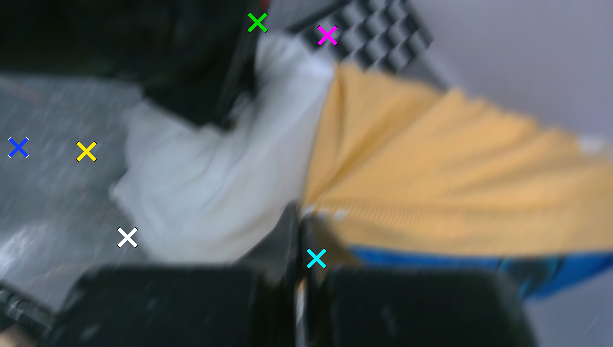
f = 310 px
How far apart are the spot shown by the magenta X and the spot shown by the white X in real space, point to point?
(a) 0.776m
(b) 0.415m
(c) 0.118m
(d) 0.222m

(b) 0.415m

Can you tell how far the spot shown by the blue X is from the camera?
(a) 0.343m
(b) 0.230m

(a) 0.343m

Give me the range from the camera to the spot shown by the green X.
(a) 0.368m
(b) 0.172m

(b) 0.172m

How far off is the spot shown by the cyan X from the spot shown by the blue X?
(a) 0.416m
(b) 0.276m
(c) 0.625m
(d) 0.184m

(a) 0.416m

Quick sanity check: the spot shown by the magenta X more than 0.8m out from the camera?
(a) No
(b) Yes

(a) No

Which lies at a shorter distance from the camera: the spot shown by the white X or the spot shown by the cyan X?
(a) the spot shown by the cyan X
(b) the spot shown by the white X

(a) the spot shown by the cyan X

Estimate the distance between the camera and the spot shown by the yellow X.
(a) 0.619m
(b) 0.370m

(b) 0.370m

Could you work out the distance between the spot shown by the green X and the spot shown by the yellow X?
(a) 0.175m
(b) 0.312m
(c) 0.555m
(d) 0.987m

(b) 0.312m

